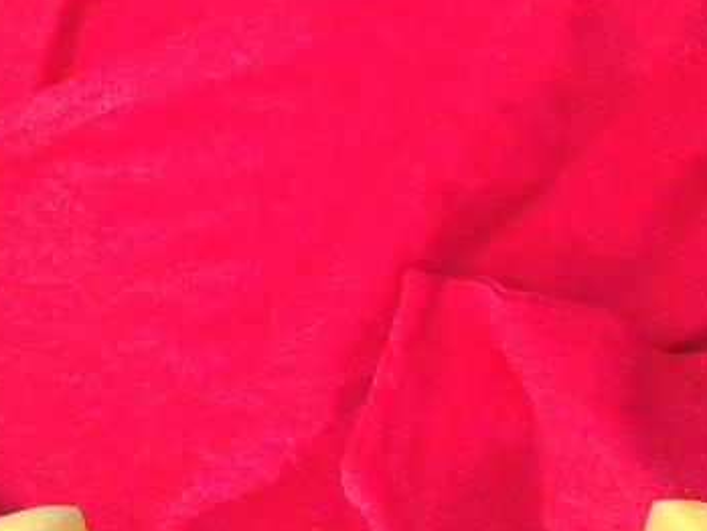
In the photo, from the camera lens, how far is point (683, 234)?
21.7 centimetres

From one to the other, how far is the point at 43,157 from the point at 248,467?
0.151 m

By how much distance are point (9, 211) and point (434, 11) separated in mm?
188

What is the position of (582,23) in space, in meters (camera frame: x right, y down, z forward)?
(0.068, -0.072, 0.235)

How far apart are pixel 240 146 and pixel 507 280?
0.106 meters

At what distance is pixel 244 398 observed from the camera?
26.5cm

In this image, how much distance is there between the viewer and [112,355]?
11.41 inches

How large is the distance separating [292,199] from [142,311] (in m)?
0.070

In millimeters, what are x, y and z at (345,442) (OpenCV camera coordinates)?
(-3, 54, 246)

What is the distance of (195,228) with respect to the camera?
0.927ft

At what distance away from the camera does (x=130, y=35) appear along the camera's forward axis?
30.6 cm

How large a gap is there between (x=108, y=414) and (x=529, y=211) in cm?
16.5

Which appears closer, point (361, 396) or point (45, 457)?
point (361, 396)

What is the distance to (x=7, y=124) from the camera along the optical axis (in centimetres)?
32.2

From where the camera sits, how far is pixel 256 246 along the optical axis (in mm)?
271

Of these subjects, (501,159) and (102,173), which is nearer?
(501,159)

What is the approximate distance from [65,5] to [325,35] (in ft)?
0.387

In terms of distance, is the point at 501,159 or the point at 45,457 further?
the point at 45,457

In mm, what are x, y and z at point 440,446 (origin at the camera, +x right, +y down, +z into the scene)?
(25, 53, 233)

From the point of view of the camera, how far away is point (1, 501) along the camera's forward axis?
302 mm

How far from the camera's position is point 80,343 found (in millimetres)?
297
